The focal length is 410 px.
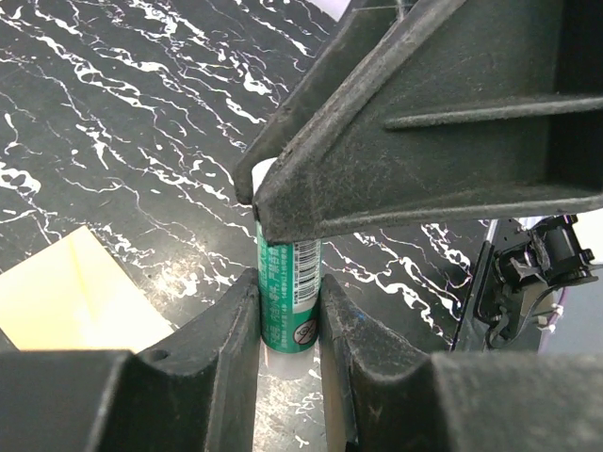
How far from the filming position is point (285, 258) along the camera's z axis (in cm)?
11.3

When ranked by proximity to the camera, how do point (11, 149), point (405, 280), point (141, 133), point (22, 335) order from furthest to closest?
point (405, 280), point (141, 133), point (11, 149), point (22, 335)

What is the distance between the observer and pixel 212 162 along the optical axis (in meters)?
0.502

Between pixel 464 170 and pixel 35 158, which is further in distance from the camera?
pixel 35 158

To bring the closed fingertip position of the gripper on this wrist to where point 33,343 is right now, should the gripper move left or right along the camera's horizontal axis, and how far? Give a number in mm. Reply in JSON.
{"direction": "left", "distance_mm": 233}

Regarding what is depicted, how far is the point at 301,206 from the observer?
0.297ft

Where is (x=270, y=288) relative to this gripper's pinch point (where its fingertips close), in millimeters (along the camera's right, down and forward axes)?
(-5, -1, -30)

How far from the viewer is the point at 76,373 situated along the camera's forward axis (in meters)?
0.032

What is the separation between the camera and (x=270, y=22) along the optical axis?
2.109 feet

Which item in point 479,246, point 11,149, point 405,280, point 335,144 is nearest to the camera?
point 335,144

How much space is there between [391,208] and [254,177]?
0.138 ft

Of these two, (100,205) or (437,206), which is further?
(100,205)

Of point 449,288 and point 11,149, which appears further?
point 449,288

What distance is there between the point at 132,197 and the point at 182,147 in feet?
0.297

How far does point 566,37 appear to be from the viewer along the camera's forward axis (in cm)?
9.4

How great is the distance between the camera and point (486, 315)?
0.558 meters

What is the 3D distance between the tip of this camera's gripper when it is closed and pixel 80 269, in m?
0.324

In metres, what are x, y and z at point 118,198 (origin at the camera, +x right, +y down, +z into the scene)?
(-0.199, -0.030, 0.439)

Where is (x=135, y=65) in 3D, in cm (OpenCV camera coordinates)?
(-21.2, -20.5, 51.4)

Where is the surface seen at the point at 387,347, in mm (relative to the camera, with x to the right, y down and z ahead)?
(17, 24, 79)

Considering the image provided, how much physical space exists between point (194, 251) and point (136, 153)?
13.6 centimetres

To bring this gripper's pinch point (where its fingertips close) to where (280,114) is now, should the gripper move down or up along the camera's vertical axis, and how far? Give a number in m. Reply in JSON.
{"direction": "up", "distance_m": 0.052}

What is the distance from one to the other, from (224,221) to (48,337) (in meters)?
0.209

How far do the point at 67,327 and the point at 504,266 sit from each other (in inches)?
21.78

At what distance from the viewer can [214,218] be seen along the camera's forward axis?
473 millimetres

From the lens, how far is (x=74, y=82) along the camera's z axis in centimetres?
47.4

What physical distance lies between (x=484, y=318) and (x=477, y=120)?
0.533 m
